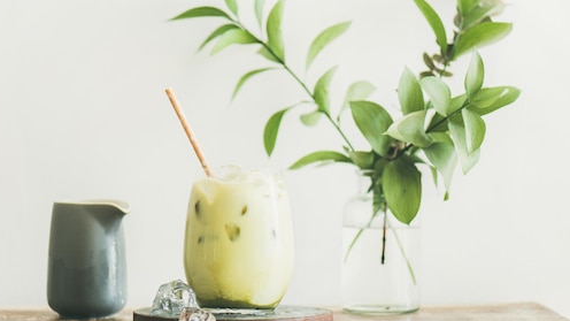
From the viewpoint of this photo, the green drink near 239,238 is 1.17 m away.
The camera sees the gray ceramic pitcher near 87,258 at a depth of 1.26 m.
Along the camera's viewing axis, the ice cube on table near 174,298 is 1.19 m out.
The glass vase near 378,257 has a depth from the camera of 1.32 m.
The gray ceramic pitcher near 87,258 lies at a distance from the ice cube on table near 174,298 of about 0.11 m.
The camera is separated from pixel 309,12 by 1.41 m.
